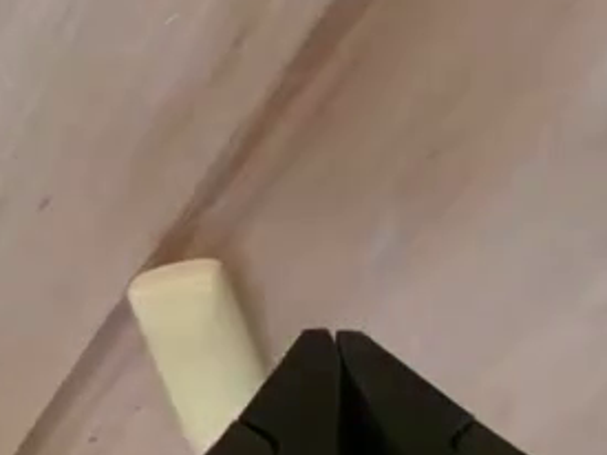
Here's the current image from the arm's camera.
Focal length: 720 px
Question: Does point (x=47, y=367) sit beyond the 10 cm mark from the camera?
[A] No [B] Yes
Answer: [B]

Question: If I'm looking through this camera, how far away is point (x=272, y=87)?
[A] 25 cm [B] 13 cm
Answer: [B]

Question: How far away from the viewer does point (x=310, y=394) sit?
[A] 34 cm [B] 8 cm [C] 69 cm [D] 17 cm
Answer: [B]

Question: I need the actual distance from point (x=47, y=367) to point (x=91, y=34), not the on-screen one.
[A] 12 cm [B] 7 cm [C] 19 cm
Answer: [B]

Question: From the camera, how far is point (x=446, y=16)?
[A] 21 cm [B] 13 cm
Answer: [B]

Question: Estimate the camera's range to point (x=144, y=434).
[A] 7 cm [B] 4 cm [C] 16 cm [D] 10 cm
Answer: [C]

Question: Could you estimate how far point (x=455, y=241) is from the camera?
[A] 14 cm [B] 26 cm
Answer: [A]

